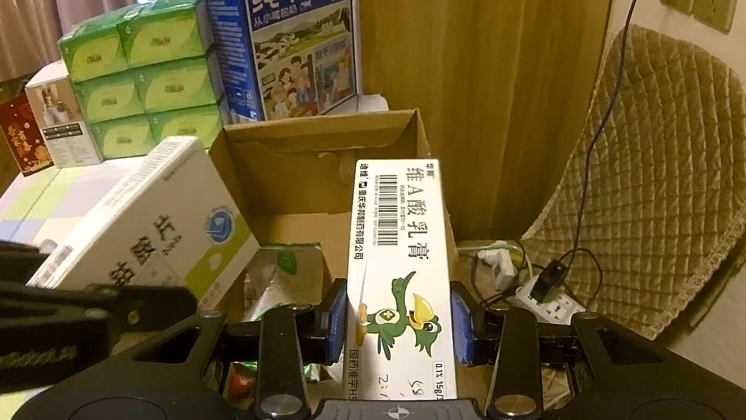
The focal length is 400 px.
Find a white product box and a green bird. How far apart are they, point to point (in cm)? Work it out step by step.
White product box: pixel (400, 356), depth ≈ 11.7 cm
Green bird: pixel (388, 322), depth ≈ 12.4 cm
Difference across the image ≈ 1.0 cm
Depth difference = 12.4 - 11.7 = 0.7 cm
Straight-line distance = √(difference across the image² + depth difference²) = √(1.0² + 0.7²) = 1.2 cm
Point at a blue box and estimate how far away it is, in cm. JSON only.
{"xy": [281, 16], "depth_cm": 50.8}
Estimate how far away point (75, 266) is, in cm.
10.7
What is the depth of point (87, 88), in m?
0.487
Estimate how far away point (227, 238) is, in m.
0.182
